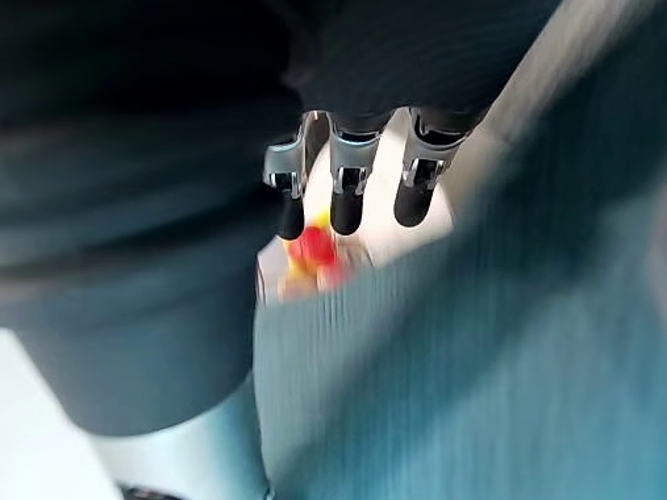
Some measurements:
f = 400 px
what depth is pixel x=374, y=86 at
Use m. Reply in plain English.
The camera sees pixel x=374, y=86 at a depth of 0.081 m.
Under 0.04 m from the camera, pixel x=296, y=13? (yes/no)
No.
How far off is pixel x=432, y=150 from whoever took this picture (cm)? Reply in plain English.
The camera sees pixel x=432, y=150 at a depth of 15.6 cm.
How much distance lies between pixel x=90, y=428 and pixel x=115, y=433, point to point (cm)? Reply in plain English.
The distance separating pixel x=90, y=428 and pixel x=115, y=433 is roughly 0.5 cm.
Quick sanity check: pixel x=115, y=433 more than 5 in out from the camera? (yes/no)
No.
